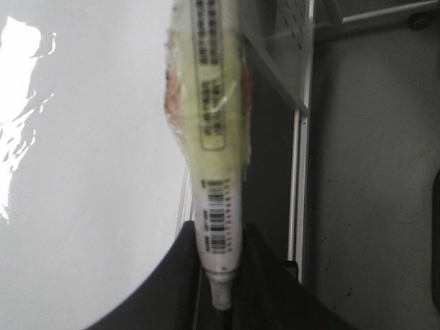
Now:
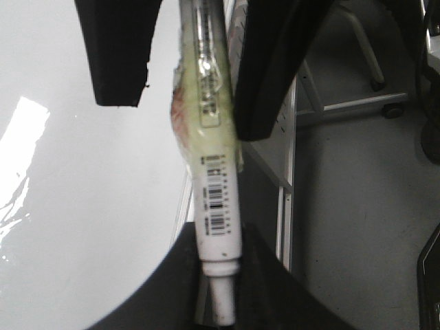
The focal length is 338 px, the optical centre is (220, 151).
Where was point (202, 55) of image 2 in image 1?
moved
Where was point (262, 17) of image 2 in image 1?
moved
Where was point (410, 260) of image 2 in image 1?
[426, 178]
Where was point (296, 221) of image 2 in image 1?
[309, 144]
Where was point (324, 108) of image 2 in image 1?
[343, 20]
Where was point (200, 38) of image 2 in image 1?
moved
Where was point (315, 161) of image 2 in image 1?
[331, 80]
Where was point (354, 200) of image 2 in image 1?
[371, 120]
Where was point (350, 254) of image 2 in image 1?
[364, 174]
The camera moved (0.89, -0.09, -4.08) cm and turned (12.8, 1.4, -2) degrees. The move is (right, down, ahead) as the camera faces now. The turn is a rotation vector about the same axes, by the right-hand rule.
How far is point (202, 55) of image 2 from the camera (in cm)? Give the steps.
Same point in image 1: it moved, so can't triangulate
Depth by eye ≈ 9.5 cm
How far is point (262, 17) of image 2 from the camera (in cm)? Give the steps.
Same point in image 1: it moved, so can't triangulate
Depth by eye ≈ 8.9 cm
